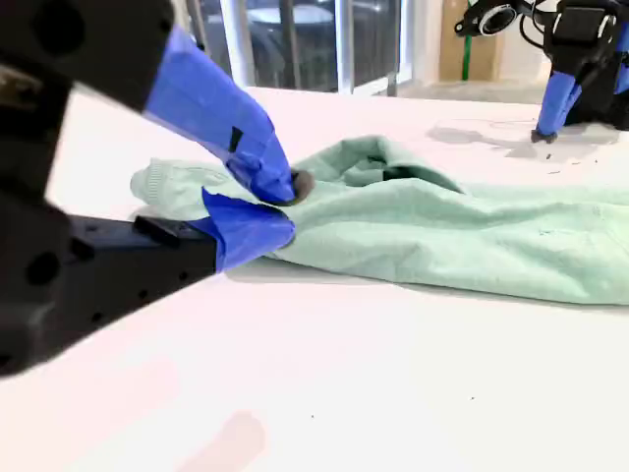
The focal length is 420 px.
depth from camera for the surface at (412,261)
Write numbers in words.

One hundred thirty-eight millimetres

Is it the case that the surface at (525,275) is closer to the camera than the surface at (553,159)?

Yep

What is the depth value of the surface at (612,23)? Write numbers in words.

One hundred eighty-five millimetres

